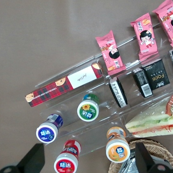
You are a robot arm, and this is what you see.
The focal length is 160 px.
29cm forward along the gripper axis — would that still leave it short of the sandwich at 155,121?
no
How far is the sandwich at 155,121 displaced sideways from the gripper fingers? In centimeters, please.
12.6cm to the right
